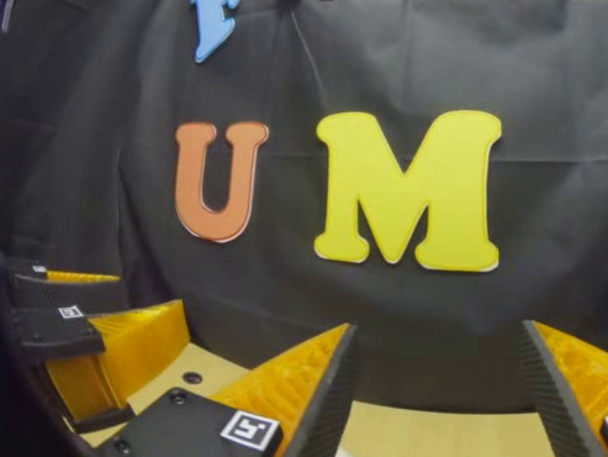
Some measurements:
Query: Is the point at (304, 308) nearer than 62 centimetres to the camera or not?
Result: No
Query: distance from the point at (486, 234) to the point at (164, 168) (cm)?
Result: 88.2 centimetres
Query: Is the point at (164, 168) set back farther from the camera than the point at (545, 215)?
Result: Yes
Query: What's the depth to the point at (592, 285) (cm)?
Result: 54.9 centimetres
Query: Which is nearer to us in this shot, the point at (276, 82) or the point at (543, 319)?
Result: The point at (543, 319)
